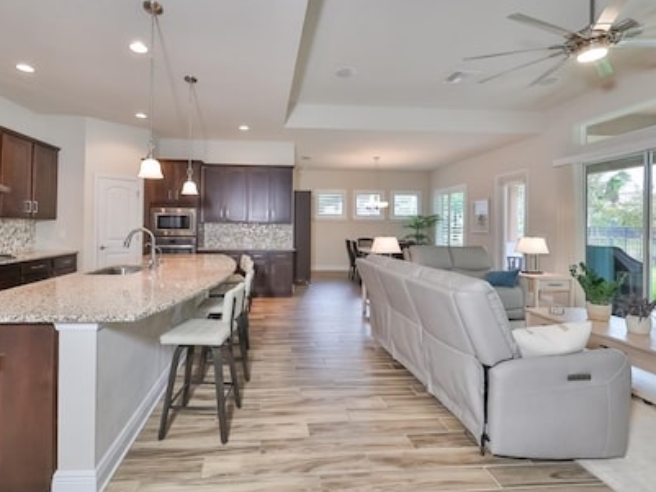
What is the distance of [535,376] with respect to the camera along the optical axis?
7.04 ft

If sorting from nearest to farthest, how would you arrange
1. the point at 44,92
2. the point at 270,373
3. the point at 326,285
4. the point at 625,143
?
the point at 270,373
the point at 44,92
the point at 625,143
the point at 326,285

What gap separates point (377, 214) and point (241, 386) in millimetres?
8103

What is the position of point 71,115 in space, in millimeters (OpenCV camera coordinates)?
(-3801, -1938, 5021)

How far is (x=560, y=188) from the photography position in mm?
6275

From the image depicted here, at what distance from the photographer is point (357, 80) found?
15.6 feet

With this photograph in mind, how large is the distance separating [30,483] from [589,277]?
13.8ft

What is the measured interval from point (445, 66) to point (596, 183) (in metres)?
3.15

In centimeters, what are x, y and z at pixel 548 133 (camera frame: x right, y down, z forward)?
(353, -189, 643)

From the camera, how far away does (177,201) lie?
247 inches

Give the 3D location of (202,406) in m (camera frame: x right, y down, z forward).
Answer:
(-0.90, 1.10, 2.60)

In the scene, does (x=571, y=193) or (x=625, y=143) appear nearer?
(x=625, y=143)

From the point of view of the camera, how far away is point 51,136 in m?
5.03

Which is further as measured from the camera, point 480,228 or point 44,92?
point 480,228

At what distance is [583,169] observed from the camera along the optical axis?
235 inches

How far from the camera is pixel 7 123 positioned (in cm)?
437

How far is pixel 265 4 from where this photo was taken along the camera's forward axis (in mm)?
2517

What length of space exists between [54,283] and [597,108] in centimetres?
669

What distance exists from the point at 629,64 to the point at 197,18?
486 cm

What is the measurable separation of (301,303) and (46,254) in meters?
3.73

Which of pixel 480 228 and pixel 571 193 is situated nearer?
pixel 571 193

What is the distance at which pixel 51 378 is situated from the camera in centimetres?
163

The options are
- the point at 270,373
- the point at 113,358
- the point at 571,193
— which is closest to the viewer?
the point at 113,358
